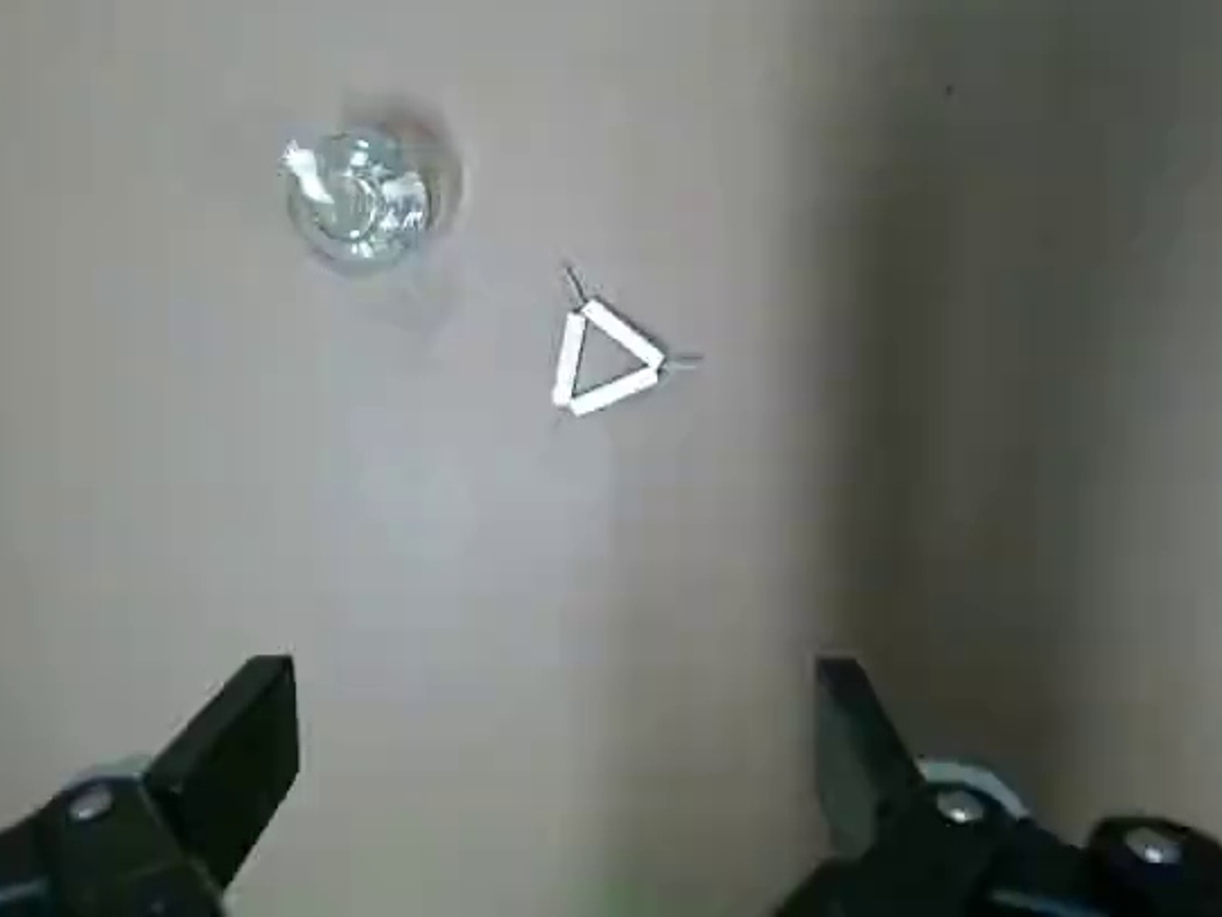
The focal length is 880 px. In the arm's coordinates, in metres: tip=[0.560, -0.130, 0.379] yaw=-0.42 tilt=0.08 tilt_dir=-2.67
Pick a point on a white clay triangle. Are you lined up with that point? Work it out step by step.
White clay triangle: at (604, 362)
Where the gripper would land: (637, 351)
Offset right in the image ≈ -0.020 m
Offset up in the image ≈ -0.007 m
Image right, in the arm's axes = (cos(yaw), sin(yaw)) = (cos(-0.42), sin(-0.42)) = (0.913, -0.408)
Image up, in the arm's axes = (-sin(yaw), cos(yaw)) = (0.408, 0.913)
Move = offset right × image right + offset up × image up = -0.020 × (0.913, -0.408) + (-0.007) × (0.408, 0.913) = (-0.021, 0.002) m
New position = tip + move = (0.560, -0.130) + (-0.021, 0.002) = (0.539, -0.128) m
Length of the move = √((-0.021)² + 0.002²) = 0.021 m
Lined up (within 0.02 m)? 0.021 ≥ 0.02, so no
